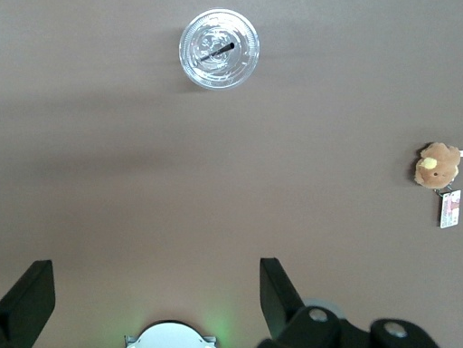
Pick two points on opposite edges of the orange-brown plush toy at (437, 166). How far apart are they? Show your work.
Physical size ≈ 7.8 cm
Edge pixels: (434, 189), (441, 143)
Size in the image = √((441 − 434)² + (189 − 143)²) = 47 px
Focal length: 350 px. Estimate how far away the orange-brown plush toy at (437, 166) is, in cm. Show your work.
Distance from the camera = focal length × physical size / size in the image = 350 × 7.8 / 47 = 58.1 cm
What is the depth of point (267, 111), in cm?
58.5
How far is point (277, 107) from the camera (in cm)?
58.3
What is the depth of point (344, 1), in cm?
53.7
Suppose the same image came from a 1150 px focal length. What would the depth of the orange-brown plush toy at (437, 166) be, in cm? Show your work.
Distance from the camera = focal length × physical size / size in the image = 1150 × 7.8 / 47 = 190.9 cm
